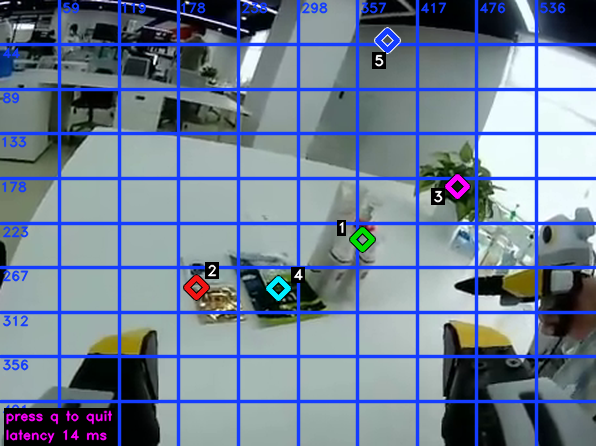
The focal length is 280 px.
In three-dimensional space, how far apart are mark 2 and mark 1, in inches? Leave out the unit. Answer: 10.1
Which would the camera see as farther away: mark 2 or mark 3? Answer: mark 3
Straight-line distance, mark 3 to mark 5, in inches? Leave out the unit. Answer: 114.8
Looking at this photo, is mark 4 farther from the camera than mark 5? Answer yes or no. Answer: No
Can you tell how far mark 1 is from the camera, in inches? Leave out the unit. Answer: 16.5
